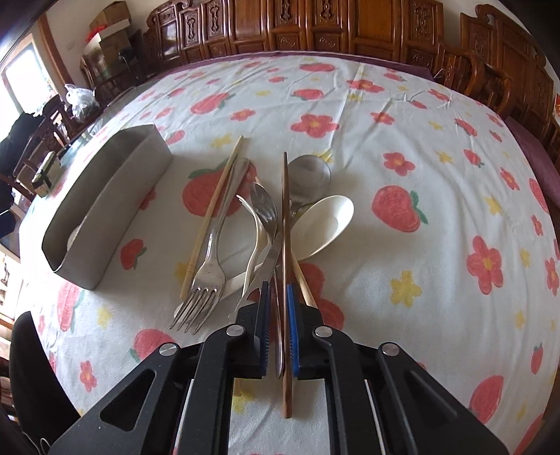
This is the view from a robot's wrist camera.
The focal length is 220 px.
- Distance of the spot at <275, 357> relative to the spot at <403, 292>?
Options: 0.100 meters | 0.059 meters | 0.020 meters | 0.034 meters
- 0.100 meters
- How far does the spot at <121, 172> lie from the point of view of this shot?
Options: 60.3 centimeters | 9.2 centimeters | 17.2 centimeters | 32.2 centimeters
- 17.2 centimeters
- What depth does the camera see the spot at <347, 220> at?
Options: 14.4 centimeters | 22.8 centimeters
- 14.4 centimeters
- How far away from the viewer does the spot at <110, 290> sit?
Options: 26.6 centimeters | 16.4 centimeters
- 16.4 centimeters
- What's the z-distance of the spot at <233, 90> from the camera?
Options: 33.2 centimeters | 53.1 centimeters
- 33.2 centimeters
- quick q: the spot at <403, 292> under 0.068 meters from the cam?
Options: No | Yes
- No
